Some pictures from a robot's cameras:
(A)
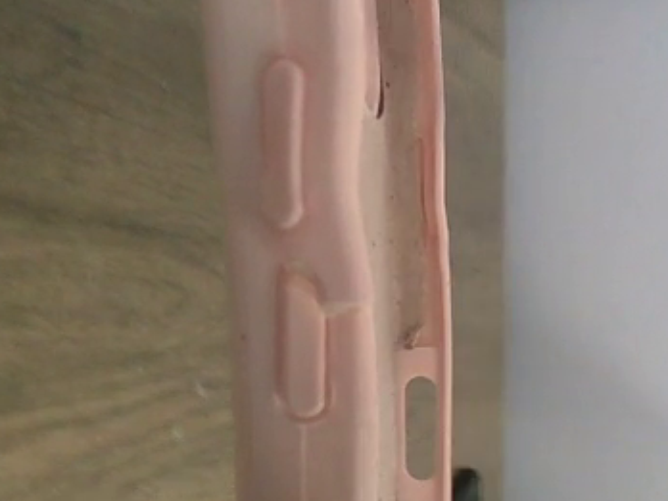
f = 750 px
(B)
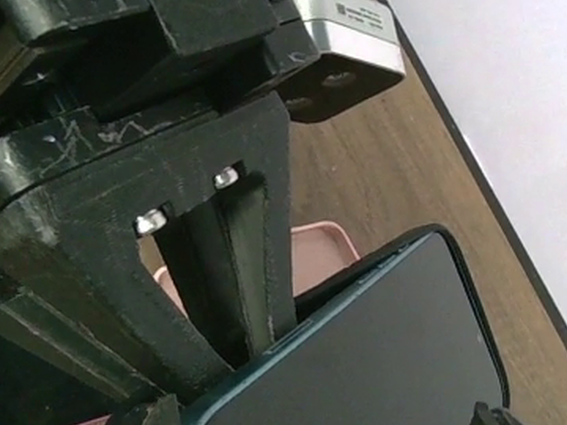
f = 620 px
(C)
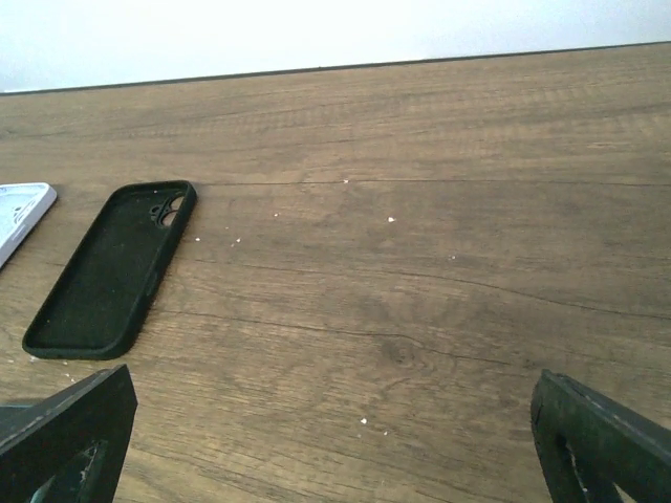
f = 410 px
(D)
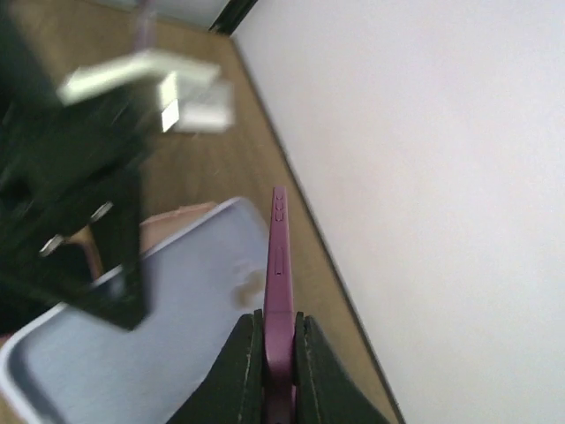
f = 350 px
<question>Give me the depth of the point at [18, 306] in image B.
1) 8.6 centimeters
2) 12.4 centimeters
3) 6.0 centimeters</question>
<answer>2</answer>
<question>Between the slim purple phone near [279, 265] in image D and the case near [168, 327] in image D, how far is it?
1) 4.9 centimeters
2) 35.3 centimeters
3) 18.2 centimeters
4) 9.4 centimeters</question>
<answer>4</answer>
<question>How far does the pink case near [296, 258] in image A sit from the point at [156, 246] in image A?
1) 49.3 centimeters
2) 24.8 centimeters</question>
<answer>2</answer>
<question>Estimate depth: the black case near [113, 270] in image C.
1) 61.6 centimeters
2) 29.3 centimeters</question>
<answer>2</answer>
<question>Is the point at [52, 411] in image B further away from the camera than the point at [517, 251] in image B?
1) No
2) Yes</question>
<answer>1</answer>
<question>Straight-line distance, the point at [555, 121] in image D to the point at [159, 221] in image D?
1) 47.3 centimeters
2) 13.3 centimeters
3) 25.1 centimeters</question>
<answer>1</answer>
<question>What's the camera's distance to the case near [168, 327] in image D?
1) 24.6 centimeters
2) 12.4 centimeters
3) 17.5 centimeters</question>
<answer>3</answer>
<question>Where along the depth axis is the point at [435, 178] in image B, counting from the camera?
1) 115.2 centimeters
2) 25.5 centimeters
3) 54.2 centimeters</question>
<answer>3</answer>
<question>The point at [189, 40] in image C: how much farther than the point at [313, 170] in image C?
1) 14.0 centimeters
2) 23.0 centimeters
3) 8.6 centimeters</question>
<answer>1</answer>
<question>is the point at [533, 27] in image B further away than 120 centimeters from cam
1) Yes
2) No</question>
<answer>2</answer>
